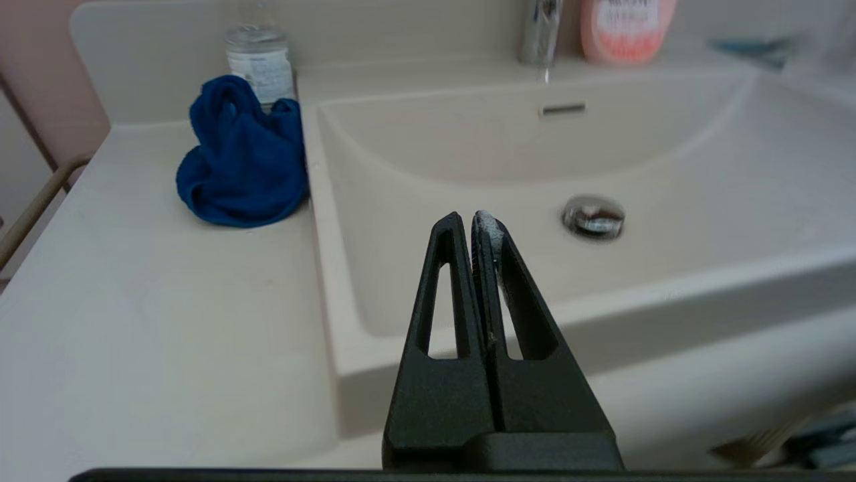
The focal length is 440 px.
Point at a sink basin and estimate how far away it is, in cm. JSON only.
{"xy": [714, 148], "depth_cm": 55.8}
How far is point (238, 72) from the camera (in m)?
0.472
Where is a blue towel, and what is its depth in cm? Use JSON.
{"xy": [242, 171], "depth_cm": 37.1}
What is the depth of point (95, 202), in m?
0.400
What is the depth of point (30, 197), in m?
0.552
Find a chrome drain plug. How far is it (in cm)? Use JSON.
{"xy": [592, 215], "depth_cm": 48.4}
